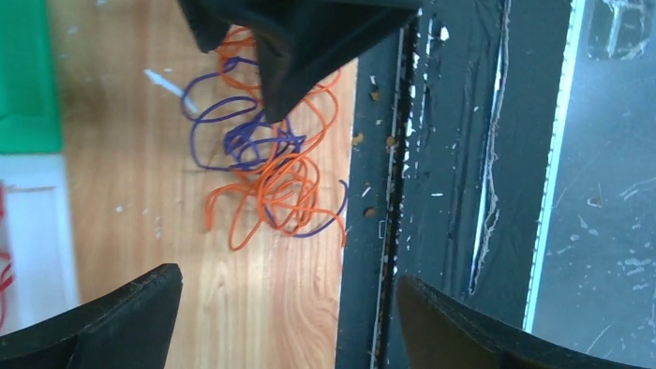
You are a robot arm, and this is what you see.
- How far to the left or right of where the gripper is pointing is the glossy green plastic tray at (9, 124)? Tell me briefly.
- I'd say 11.7 cm left.
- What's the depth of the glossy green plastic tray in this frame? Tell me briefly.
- I'd estimate 16.7 cm.
